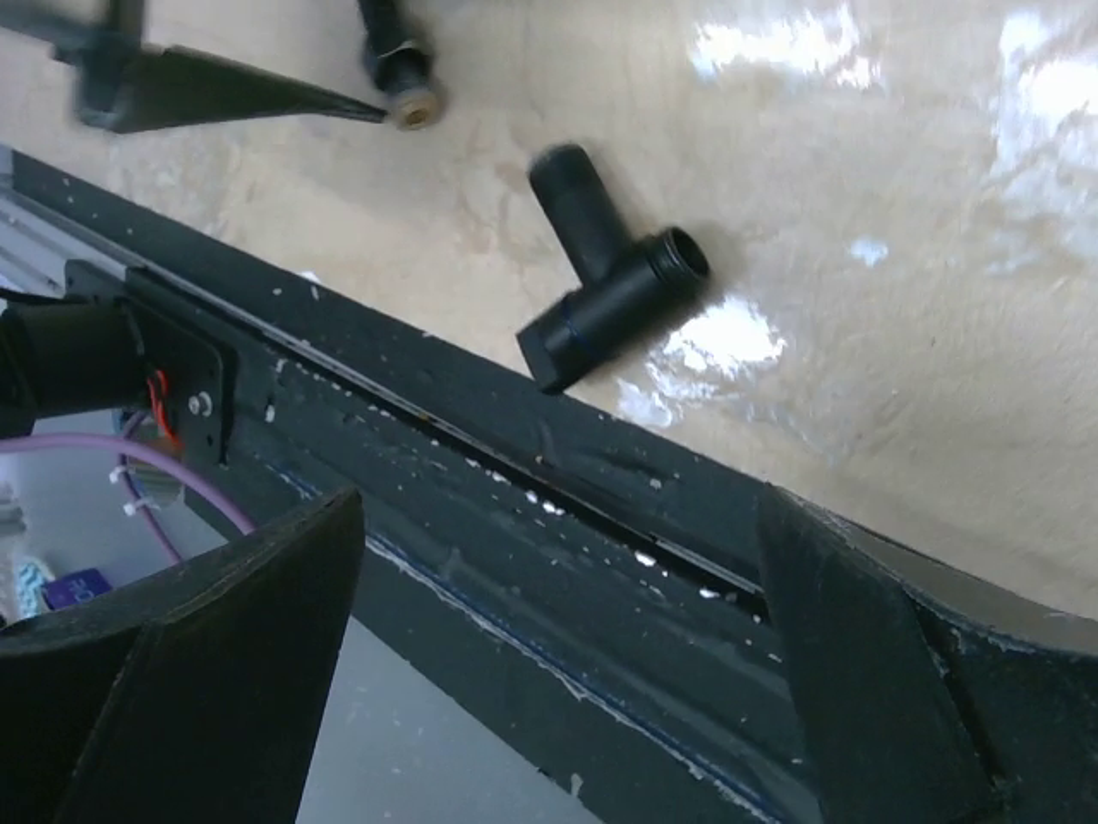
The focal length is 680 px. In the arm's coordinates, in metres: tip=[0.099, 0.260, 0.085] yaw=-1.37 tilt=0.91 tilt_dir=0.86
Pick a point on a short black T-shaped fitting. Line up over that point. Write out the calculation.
Short black T-shaped fitting: at (609, 282)
Spot straight below the gripper: (715, 440)
Error right in the image ≈ -0.024 m
Error up in the image ≈ 0.048 m
Image right, in the arm's axes = (cos(yaw), sin(yaw)) = (cos(-1.37), sin(-1.37)) = (0.199, -0.980)
Image up, in the arm's axes = (-sin(yaw), cos(yaw)) = (0.980, 0.199)
Move = error right × image right + error up × image up = -0.024 × (0.199, -0.980) + 0.048 × (0.980, 0.199) = (0.042, 0.033) m
Goal = tip + move = (0.099, 0.260) + (0.042, 0.033) = (0.141, 0.293) m
Length of the move = √(0.042² + 0.033²) = 0.053 m
Lined up to begin with (within 0.02 m)? 0.053 ≥ 0.02, so no
